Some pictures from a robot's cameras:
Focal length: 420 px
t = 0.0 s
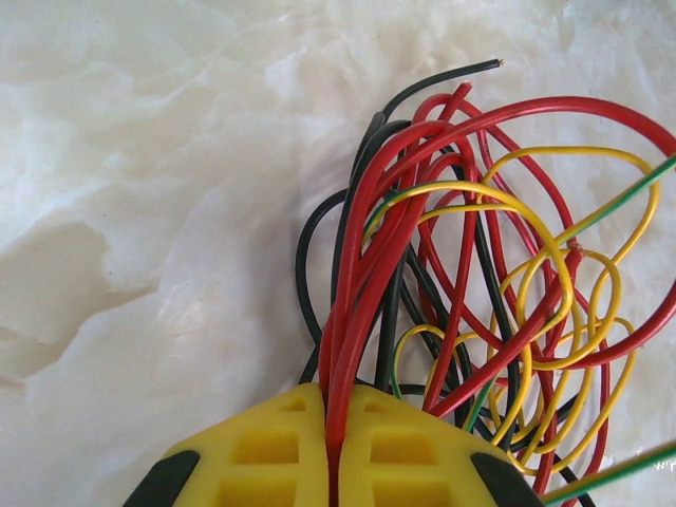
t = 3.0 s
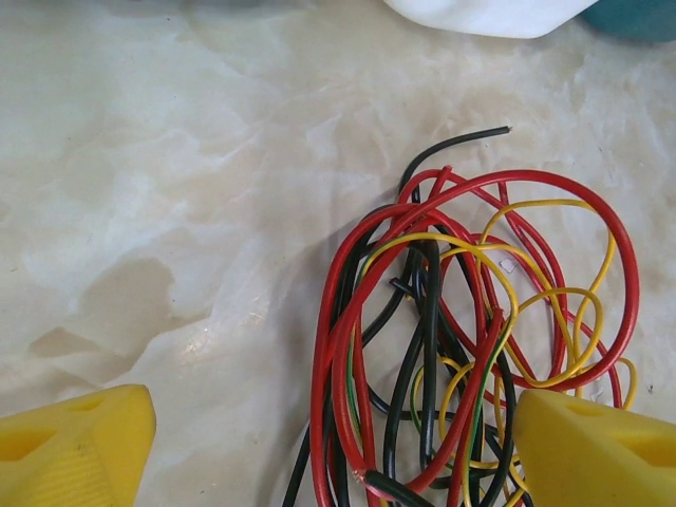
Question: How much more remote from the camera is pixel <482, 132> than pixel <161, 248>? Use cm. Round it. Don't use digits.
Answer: seven centimetres

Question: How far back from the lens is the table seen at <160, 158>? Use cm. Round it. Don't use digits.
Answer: thirteen centimetres

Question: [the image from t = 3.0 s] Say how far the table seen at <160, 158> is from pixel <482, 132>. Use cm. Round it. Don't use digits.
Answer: fifteen centimetres

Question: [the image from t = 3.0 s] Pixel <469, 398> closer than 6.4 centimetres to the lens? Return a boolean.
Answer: false

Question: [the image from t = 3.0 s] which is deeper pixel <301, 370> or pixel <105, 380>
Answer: pixel <301, 370>

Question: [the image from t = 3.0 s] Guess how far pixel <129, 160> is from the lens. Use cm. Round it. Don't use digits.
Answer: thirteen centimetres

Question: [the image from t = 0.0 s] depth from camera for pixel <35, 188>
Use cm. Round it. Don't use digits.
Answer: ten centimetres

